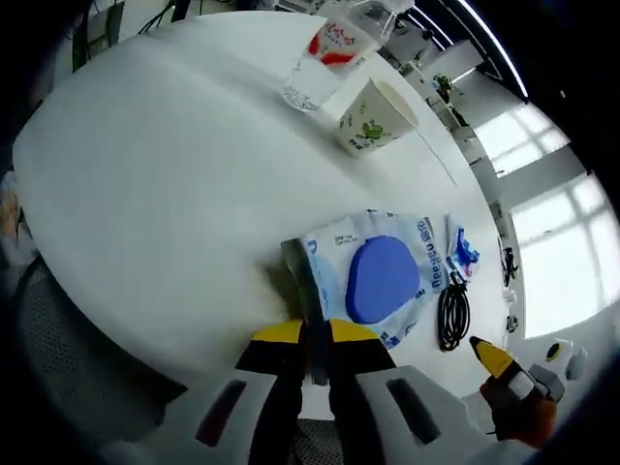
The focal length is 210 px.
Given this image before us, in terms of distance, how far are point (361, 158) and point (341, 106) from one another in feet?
0.315

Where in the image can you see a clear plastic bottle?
(325, 53)

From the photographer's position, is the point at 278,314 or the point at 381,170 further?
the point at 381,170

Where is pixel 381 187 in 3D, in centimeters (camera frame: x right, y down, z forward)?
(8.0, -5.3, 24.0)

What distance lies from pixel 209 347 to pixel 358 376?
0.304 feet

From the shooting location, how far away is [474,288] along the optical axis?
38.2 centimetres

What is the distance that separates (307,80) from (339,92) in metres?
0.137

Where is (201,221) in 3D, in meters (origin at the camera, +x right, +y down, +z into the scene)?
(-0.076, -0.006, 0.119)

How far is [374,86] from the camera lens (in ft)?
0.486

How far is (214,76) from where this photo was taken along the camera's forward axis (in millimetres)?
153

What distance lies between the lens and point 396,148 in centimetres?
30.9

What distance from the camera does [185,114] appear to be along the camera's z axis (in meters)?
0.128

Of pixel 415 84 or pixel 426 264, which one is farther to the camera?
pixel 415 84

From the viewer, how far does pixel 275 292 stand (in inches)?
5.27

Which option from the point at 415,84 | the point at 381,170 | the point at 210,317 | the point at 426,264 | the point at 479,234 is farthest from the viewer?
the point at 415,84

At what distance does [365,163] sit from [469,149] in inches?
143.00

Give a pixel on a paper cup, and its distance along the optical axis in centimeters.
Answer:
[373, 116], 16.9 centimeters

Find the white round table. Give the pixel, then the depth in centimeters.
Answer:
[174, 184], 11.4 centimeters

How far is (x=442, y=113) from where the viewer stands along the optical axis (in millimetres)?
2485

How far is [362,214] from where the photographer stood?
0.625 ft
